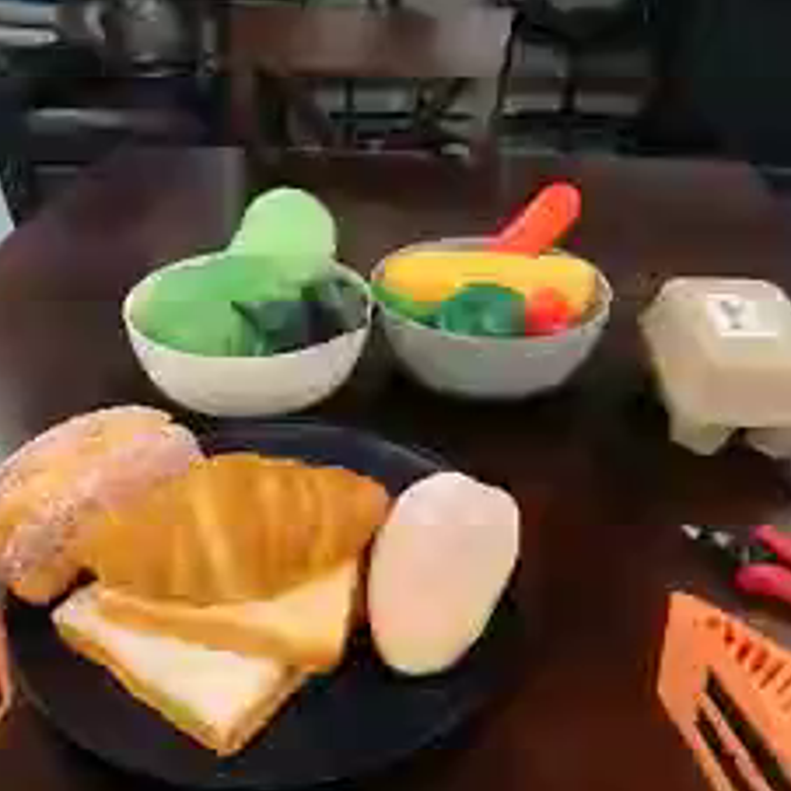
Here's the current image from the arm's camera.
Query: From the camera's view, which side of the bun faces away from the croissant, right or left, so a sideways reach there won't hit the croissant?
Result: right
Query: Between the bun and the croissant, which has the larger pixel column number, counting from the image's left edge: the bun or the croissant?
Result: the bun
